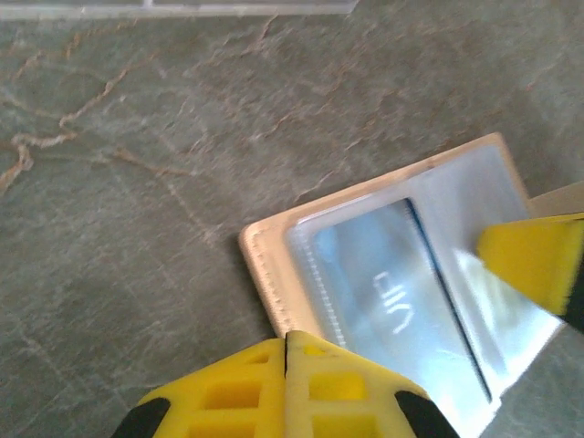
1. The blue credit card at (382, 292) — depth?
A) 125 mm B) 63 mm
A) 125 mm
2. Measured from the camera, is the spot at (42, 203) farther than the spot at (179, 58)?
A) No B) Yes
A) No
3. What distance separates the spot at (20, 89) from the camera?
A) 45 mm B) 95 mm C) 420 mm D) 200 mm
B) 95 mm
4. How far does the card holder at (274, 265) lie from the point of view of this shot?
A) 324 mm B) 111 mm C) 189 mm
B) 111 mm
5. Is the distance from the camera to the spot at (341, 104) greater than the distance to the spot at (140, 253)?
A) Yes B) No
A) Yes
